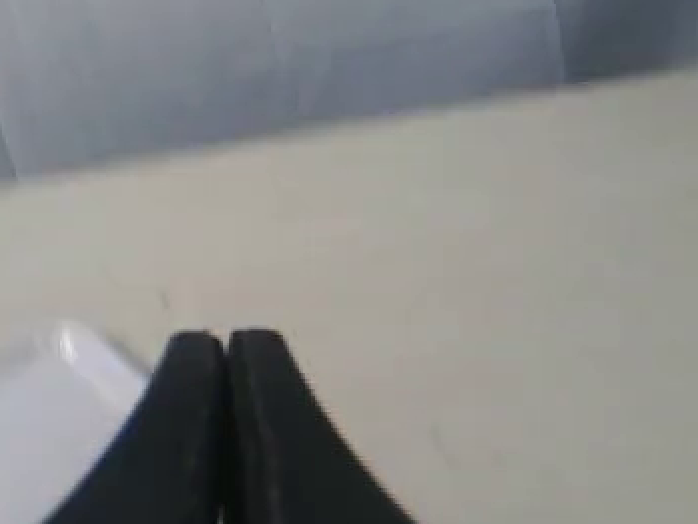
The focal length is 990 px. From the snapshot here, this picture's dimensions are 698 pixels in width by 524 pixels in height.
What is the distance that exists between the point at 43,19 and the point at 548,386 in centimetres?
51.0

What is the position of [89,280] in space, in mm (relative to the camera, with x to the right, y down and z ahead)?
(-156, 12, 588)

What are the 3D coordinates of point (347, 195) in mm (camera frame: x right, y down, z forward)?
(0, -41, 624)

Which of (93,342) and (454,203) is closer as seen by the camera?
(93,342)

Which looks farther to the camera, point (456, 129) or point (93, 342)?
point (456, 129)

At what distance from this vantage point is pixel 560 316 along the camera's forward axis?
0.493 m

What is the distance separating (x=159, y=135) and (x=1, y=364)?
33.4cm

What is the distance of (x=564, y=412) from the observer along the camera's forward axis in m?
0.439

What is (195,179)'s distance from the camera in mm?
678

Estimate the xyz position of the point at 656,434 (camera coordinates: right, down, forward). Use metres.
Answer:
(0.119, 0.066, 0.420)

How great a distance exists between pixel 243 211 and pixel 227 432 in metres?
0.537

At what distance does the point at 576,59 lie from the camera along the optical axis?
2.607 feet

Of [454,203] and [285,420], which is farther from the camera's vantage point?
[454,203]

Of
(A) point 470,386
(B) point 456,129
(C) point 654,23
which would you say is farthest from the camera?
(C) point 654,23

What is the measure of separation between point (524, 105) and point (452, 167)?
9.7cm

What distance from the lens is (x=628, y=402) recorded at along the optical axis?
1.435 ft

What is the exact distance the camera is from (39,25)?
0.758 metres

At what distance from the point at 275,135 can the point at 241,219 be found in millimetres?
213

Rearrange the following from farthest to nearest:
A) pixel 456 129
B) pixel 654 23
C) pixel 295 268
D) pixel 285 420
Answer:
pixel 654 23
pixel 456 129
pixel 295 268
pixel 285 420

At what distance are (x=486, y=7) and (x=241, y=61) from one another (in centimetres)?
19.6

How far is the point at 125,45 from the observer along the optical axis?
0.770 m

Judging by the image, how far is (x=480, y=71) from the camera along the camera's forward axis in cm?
79.5

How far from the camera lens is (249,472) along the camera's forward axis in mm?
90
